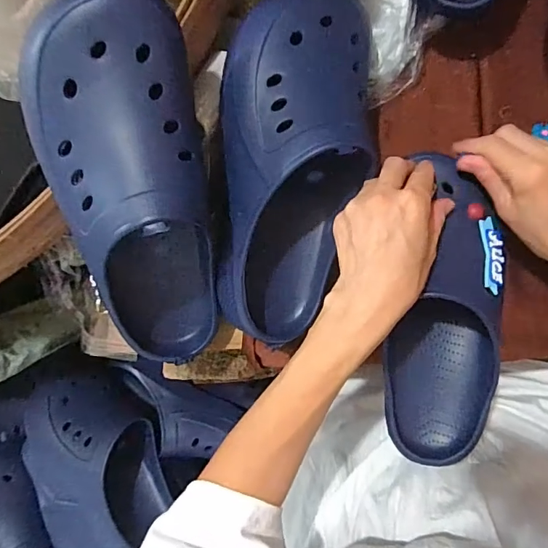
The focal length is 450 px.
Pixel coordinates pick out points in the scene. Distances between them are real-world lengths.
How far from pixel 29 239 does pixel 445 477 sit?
0.424 meters

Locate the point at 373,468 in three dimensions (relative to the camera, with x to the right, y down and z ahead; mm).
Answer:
(100, 193, 441)

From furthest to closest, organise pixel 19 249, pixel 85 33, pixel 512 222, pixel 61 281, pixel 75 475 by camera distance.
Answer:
pixel 75 475 > pixel 61 281 > pixel 19 249 > pixel 512 222 > pixel 85 33

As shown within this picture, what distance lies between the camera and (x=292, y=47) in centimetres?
35.9

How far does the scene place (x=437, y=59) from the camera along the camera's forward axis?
1.411 feet

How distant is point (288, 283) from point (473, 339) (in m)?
0.170

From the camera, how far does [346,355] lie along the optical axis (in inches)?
11.85

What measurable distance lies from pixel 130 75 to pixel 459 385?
348mm

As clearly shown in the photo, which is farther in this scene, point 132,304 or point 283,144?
point 132,304

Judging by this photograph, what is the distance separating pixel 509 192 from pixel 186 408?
53.4 centimetres

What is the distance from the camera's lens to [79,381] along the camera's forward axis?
694mm

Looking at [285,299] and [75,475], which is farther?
[75,475]

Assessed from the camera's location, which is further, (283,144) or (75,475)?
(75,475)

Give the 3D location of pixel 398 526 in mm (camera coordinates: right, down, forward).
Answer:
(109, 219, 383)

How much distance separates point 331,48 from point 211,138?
12.4 cm

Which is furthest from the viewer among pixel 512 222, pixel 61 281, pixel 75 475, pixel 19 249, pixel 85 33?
pixel 75 475

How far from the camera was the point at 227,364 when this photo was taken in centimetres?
49.1

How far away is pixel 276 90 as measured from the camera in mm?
355

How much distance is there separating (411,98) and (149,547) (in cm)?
44.1

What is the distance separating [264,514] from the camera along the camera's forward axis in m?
0.332

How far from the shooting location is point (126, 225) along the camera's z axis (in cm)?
31.9

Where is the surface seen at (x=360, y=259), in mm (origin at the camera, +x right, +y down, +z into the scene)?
(60, -10, 304)

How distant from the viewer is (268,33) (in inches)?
14.22
